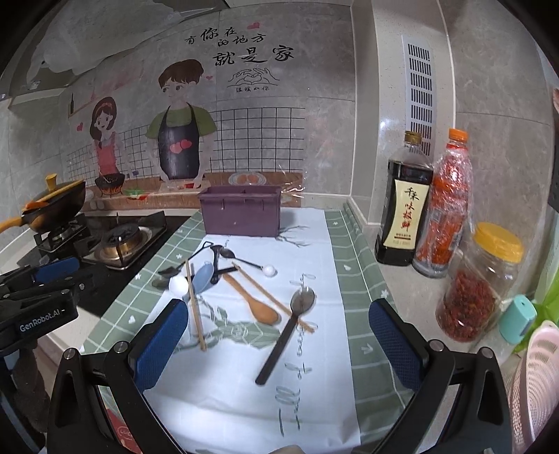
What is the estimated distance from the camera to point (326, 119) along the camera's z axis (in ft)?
1.726

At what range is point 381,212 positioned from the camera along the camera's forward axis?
1.424 feet

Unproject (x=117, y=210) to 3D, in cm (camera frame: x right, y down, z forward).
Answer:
(-68.4, -11.6, 71.7)

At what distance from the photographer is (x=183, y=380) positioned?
196 mm

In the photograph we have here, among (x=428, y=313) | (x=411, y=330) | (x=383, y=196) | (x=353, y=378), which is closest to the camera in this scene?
(x=411, y=330)

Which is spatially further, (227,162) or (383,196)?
(227,162)

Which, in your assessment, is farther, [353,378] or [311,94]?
[311,94]

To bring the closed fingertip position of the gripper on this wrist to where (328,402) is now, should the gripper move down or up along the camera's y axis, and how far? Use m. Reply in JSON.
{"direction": "down", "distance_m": 0.142}

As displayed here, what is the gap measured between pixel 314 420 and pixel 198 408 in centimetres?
12.2

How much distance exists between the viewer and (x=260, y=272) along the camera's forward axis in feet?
1.278

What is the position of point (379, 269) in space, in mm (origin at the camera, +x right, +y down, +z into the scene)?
(177, 56, 348)

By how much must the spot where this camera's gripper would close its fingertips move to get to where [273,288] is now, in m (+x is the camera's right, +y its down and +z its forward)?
(-0.010, 0.048, 0.223)

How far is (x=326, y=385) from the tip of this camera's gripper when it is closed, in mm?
158

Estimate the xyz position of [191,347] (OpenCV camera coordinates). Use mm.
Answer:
(-116, 146, 242)

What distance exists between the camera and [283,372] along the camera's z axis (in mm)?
217

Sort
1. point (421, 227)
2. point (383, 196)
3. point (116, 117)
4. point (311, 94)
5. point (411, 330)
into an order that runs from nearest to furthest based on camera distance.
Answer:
point (411, 330) → point (421, 227) → point (383, 196) → point (311, 94) → point (116, 117)

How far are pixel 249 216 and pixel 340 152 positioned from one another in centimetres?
32.5

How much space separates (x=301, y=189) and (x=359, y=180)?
182mm

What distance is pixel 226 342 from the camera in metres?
0.254

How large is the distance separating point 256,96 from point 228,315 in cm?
55.7

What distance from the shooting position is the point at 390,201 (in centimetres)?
35.5

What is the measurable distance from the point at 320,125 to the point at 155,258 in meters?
0.539

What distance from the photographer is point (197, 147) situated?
0.598 metres

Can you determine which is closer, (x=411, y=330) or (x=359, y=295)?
(x=411, y=330)

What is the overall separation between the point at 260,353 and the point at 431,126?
521 millimetres

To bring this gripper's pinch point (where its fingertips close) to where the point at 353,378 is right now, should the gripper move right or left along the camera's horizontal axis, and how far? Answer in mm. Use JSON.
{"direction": "right", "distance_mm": 86}

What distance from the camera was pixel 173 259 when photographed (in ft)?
1.366
